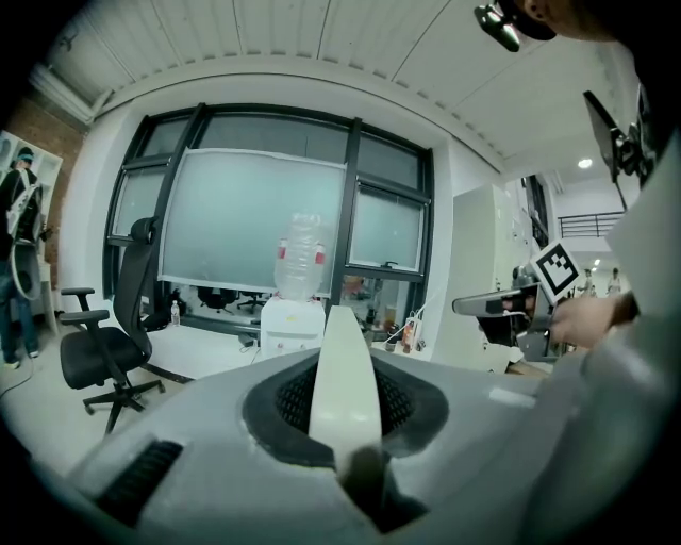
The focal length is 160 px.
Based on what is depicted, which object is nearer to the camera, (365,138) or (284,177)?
(284,177)

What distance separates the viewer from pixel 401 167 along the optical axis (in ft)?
5.16

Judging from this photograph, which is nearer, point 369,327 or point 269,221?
point 269,221

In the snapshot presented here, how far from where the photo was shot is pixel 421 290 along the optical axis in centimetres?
157.3

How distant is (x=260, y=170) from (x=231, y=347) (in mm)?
1465

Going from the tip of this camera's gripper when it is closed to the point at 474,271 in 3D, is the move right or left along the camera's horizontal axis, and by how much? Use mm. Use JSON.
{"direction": "right", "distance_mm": 1032}

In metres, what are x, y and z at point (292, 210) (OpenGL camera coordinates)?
(-0.409, 0.491, -1.272)

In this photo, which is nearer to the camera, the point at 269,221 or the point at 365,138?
the point at 269,221

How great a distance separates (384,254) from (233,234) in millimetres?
1357

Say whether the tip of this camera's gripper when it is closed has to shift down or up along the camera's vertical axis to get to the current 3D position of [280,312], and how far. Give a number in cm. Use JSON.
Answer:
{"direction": "down", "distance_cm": 14.8}

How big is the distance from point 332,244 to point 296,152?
945 millimetres

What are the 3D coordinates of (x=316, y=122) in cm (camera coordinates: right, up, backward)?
(-25.0, 150.6, -130.7)

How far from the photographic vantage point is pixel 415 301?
5.376 ft

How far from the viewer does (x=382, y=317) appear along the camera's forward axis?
70.71 inches

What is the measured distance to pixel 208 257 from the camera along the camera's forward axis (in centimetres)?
112.2

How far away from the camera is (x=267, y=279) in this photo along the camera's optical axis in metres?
1.26

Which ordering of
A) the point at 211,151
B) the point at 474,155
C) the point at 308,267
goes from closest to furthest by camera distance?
the point at 308,267
the point at 211,151
the point at 474,155

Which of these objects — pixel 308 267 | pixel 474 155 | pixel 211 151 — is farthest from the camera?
pixel 474 155

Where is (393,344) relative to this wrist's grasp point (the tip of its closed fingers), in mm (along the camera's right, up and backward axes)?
(454, -618, -1188)

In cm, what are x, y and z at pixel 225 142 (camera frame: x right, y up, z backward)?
(-112.2, 122.9, -110.5)

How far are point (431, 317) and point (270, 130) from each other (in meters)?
2.42

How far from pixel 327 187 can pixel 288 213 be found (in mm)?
410

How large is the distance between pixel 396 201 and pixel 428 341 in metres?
1.43

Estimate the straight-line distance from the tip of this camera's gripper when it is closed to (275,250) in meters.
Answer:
1.29

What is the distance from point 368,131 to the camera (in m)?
1.40

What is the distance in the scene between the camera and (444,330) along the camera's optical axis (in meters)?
1.24

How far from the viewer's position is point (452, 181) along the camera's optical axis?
127.8 centimetres
